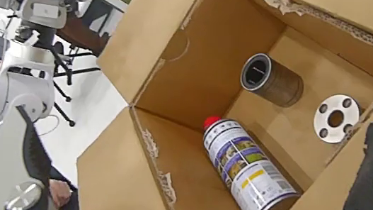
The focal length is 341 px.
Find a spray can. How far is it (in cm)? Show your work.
Pixel: (247, 172)
Edge pixels: (222, 180), (264, 153)
Span in pixels = √((264 − 222)² + (180 − 153)²) = 50 px
True span ≈ 6.1 cm
Distance = focal length × true span / span in pixels = 341 × 6.1 / 50 = 41.6 cm
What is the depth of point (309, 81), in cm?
45.2
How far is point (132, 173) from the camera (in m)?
0.401
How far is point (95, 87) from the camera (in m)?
3.042
